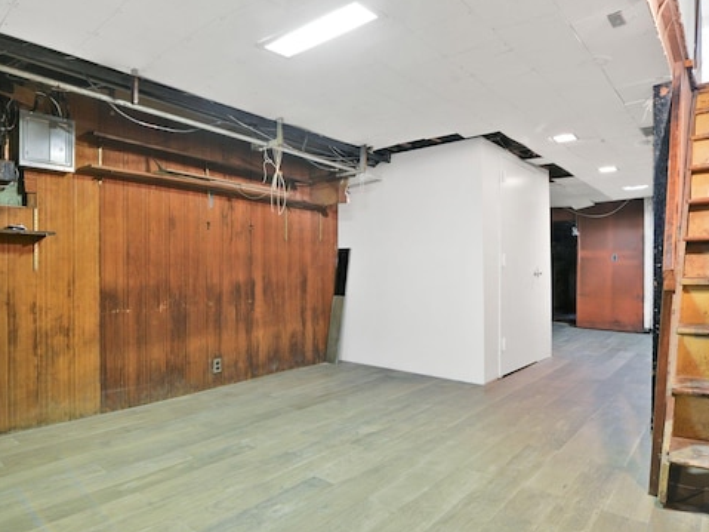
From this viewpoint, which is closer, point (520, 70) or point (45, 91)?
point (520, 70)

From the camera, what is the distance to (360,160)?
463 centimetres

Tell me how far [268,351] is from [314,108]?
8.56 feet

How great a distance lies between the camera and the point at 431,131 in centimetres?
389

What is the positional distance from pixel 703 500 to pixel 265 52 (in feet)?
10.9

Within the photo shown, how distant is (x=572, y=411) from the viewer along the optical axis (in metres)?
3.26

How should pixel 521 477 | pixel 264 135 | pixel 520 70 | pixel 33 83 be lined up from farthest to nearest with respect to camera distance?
pixel 264 135 → pixel 33 83 → pixel 520 70 → pixel 521 477

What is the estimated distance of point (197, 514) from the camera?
1.98 meters

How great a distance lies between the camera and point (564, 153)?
4474 millimetres

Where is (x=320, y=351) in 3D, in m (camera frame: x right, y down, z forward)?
(-0.40, 1.07, 5.31)

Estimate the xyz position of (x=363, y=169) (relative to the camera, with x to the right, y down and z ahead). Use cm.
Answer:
(11, -103, 458)

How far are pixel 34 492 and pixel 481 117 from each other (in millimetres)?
3815

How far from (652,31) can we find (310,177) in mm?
3656

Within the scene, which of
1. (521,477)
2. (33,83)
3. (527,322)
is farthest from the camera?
(527,322)

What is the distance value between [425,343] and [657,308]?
7.53ft

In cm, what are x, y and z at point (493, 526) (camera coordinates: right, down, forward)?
(60, 112, 177)

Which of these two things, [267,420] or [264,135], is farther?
[264,135]

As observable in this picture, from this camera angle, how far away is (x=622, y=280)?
24.7ft

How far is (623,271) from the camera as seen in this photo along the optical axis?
7506 millimetres

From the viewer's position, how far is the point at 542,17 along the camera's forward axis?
211cm

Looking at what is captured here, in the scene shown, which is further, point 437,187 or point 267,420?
point 437,187

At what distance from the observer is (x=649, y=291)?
7.21 m

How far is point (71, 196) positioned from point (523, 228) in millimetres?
4433
